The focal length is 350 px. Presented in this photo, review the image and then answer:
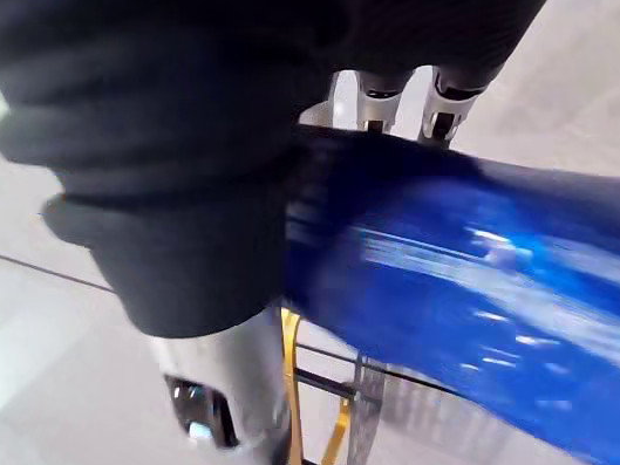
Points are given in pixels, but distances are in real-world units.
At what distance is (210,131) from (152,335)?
0.135 ft

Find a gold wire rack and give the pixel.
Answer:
[305, 421]

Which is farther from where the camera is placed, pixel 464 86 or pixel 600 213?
pixel 464 86

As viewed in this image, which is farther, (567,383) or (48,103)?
(567,383)

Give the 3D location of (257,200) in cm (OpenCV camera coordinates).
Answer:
(-0.8, -0.5, 5.7)

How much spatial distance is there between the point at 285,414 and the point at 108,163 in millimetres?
69

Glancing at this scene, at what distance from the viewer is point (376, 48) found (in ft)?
0.23

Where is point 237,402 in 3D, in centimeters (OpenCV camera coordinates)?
(-1.5, 3.6, 7.5)

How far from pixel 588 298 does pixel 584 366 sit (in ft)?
0.04

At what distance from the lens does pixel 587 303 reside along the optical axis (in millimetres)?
62

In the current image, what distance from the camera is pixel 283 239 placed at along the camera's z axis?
0.07 metres

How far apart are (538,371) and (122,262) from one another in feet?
0.26

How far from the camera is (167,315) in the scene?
62mm

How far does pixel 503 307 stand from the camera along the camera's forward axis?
0.226 feet

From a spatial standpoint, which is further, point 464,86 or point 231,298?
point 464,86

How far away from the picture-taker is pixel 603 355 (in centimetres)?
6.2

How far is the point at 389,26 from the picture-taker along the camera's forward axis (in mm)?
64

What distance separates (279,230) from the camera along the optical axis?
6.5 centimetres
